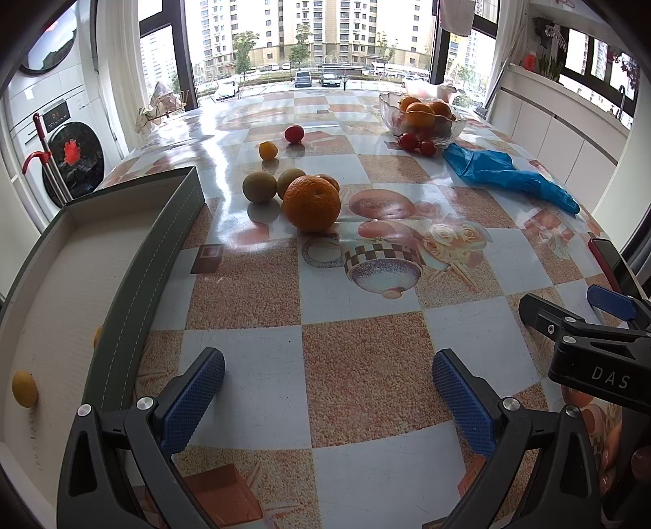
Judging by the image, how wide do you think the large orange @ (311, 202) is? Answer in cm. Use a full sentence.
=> The breadth of the large orange @ (311, 202) is about 3.6 centimetres.
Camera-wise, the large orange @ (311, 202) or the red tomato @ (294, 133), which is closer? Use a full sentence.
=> Between the large orange @ (311, 202) and the red tomato @ (294, 133), the lens is nearest to the large orange.
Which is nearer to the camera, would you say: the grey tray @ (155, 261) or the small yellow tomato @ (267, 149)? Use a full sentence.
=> The grey tray @ (155, 261) and the small yellow tomato @ (267, 149) differ in depth, and the closer of them is the grey tray.
